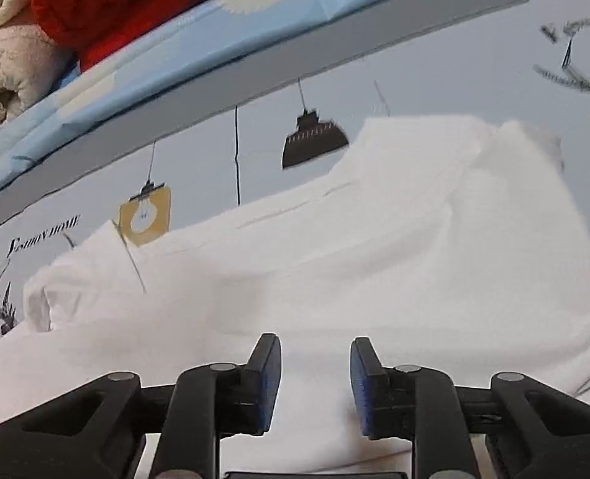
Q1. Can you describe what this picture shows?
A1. A black two-fingered gripper is held over a rumpled white cloth lying on a pale printed surface, with light blue and red fabric in the top left.

Q2. From the camera, how far is the spot at pixel column 367, row 22?
A2. About 46.4cm.

Q3. If you measured from the camera, would the spot at pixel column 182, row 44 or the white cotton garment seen at column 382, row 256 be closer?
A3. The white cotton garment seen at column 382, row 256.

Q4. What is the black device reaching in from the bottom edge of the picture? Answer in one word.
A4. Gripper

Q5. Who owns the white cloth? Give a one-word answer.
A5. Unknown

Q6. Find the depth of the spot at pixel column 485, row 286.
A6. About 25.2cm.

